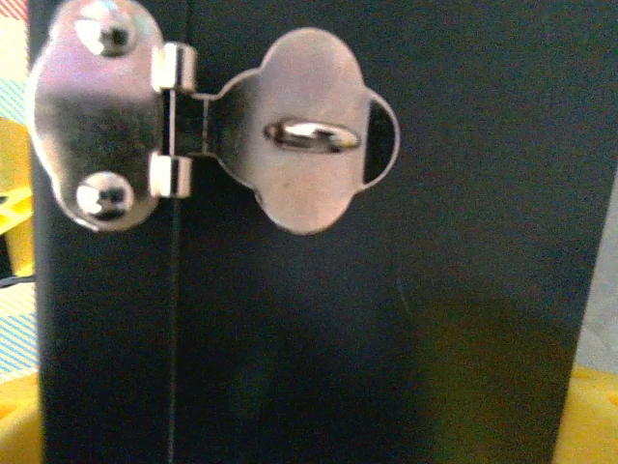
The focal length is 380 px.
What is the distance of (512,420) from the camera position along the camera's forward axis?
7.5cm

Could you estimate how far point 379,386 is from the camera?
0.07 m

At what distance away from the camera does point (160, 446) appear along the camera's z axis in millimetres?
65

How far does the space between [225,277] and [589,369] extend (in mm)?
78

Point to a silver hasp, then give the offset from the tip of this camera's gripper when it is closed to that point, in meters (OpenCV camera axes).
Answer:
(295, 146), offset (-0.003, -0.049, -0.032)

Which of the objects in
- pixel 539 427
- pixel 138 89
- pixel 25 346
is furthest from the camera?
pixel 25 346

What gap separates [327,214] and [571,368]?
0.06 m

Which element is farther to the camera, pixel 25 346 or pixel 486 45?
pixel 25 346

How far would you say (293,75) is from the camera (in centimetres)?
5.9

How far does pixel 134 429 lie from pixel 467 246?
0.215ft

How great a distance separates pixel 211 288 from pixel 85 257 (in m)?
0.02

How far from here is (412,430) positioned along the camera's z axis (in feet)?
0.24

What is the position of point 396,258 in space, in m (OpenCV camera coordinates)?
(0.016, 0.004, 0.066)

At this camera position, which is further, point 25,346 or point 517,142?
point 25,346

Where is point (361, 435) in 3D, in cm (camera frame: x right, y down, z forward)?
(1.1, 3.8, 7.1)

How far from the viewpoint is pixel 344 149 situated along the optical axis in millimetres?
62

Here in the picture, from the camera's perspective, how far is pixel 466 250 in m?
0.07

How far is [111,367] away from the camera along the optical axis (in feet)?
0.20
